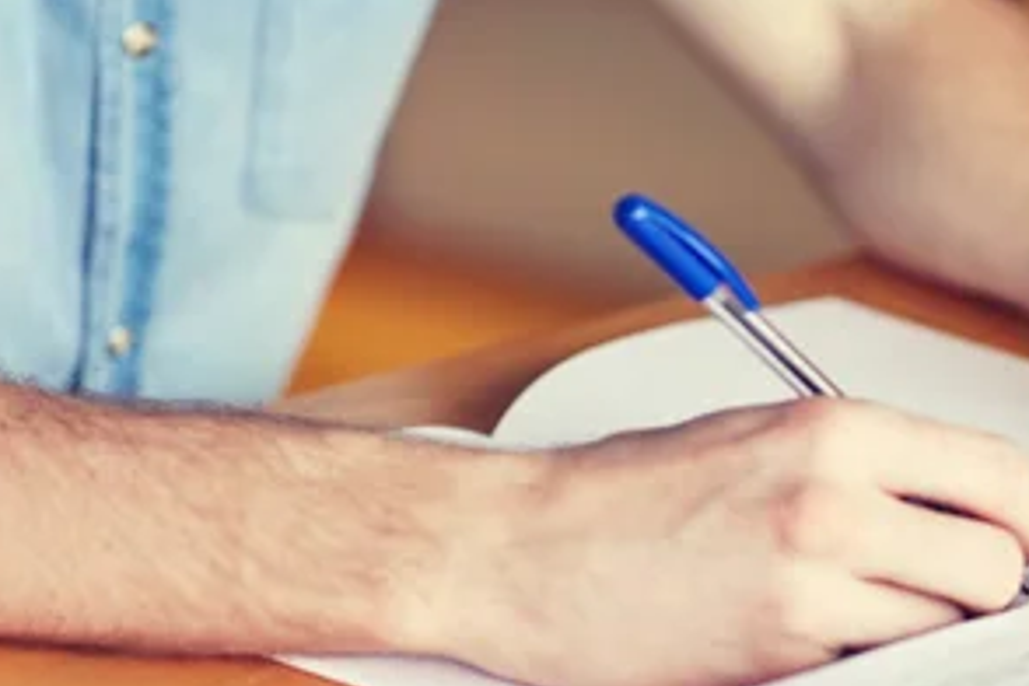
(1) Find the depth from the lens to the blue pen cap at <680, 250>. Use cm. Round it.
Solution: About 108 cm.
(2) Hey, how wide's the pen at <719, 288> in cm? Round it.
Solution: About 1 cm.
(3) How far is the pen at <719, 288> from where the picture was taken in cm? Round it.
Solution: About 108 cm.
